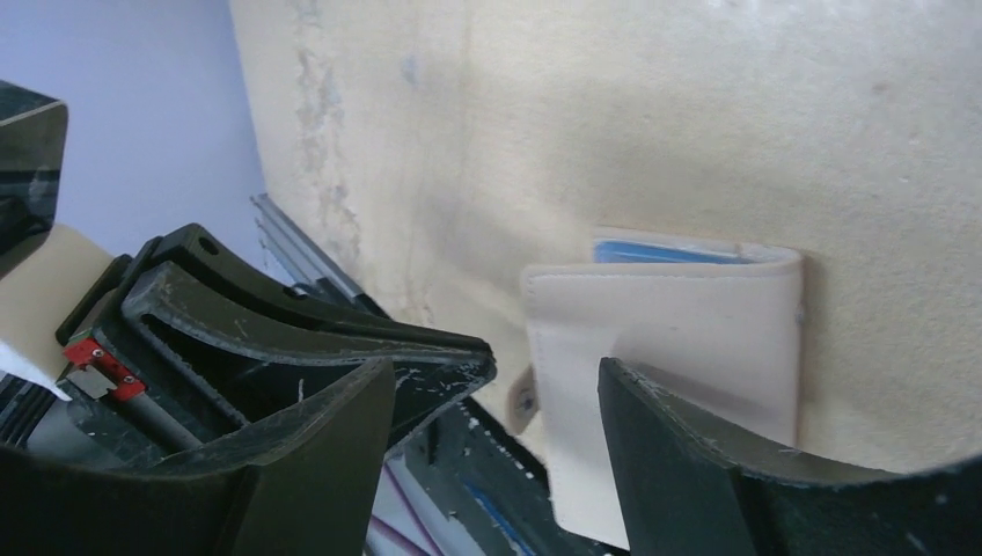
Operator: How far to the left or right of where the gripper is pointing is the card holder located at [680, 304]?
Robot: 5.1 cm to the right.
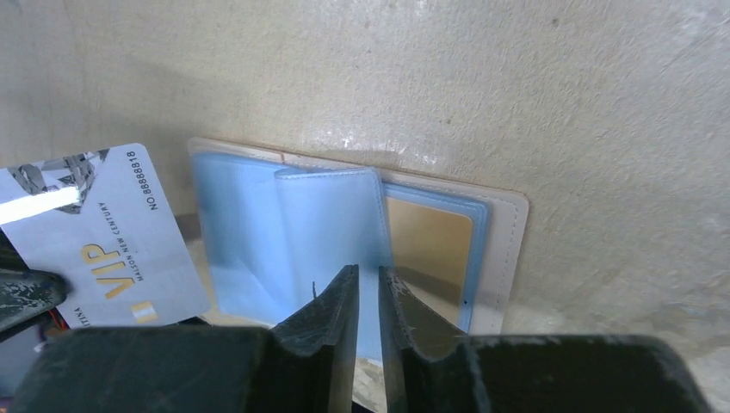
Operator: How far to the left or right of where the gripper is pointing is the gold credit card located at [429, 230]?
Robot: 2.5 cm to the right.
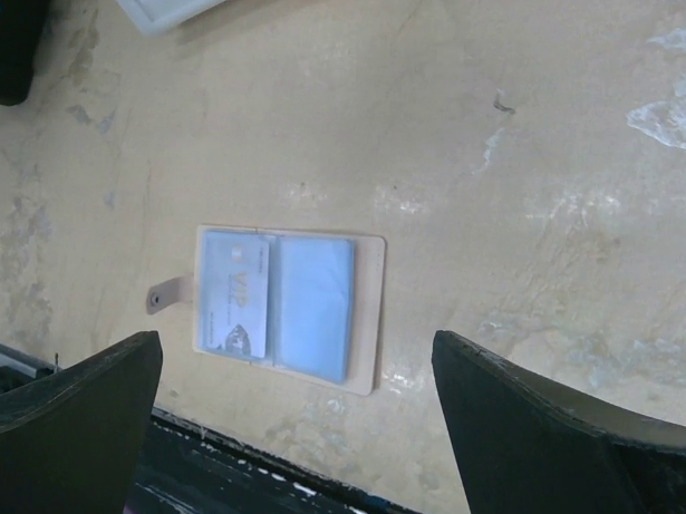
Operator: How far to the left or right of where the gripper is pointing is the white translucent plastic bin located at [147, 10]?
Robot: 11.2 cm to the left.
